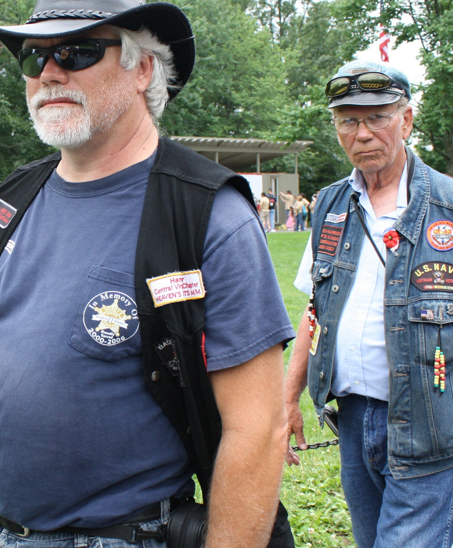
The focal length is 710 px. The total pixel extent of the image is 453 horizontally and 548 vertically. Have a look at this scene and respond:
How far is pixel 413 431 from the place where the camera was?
2.49 m

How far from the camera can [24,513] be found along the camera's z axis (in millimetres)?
1750

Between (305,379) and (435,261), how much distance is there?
913 millimetres

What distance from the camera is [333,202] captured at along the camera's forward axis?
9.99 ft

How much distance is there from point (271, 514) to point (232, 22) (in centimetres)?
4712

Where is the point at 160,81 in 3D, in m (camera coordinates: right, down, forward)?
(-0.19, -0.56, 2.07)

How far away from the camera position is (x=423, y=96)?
28126 millimetres

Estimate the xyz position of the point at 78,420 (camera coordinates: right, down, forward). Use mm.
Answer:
(-355, 352, 1698)

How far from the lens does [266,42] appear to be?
48128 millimetres

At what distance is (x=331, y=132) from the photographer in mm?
46415

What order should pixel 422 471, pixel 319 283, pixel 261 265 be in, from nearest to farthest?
pixel 261 265, pixel 422 471, pixel 319 283

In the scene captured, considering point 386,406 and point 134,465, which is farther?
point 386,406

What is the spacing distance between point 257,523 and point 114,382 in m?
0.47

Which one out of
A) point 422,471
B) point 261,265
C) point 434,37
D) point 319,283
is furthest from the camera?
point 434,37

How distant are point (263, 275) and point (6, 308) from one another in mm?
698

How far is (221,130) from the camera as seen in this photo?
146 ft

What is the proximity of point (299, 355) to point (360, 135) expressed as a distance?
1.01m

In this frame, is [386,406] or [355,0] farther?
[355,0]

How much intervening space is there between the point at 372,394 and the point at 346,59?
30.8 meters

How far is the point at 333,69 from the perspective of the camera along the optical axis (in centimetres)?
5173

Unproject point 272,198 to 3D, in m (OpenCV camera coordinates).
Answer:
(2.24, -3.68, 34.45)

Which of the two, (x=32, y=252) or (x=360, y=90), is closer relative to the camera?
(x=32, y=252)

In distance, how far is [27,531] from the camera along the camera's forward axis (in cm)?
177
